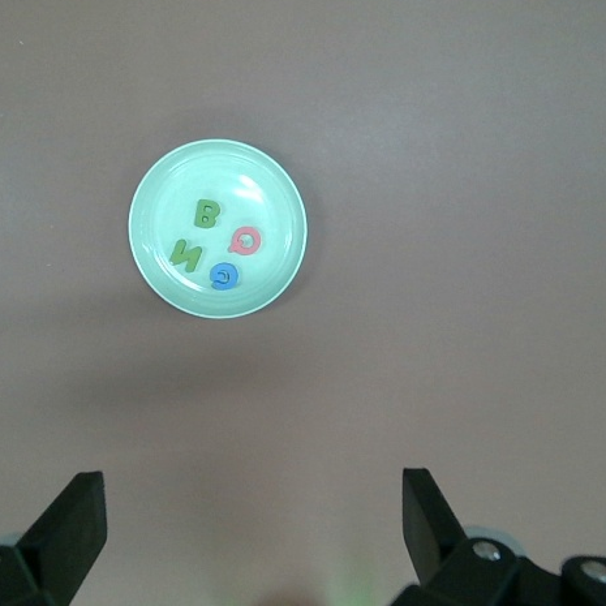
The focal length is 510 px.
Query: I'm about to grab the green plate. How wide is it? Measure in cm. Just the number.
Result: 19.7
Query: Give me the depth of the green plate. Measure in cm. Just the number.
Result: 58.0
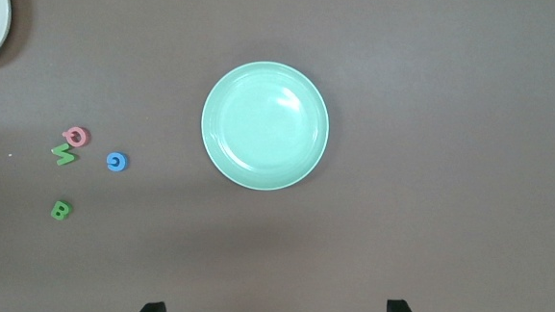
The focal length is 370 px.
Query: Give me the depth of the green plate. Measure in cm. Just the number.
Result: 59.9
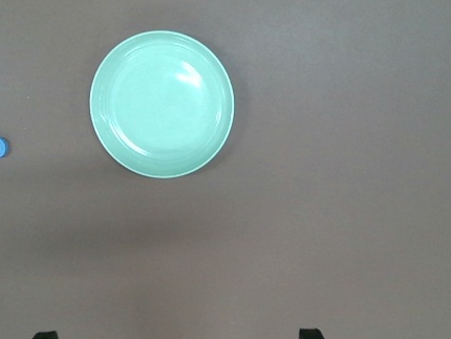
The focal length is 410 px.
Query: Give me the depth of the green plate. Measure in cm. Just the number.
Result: 57.3
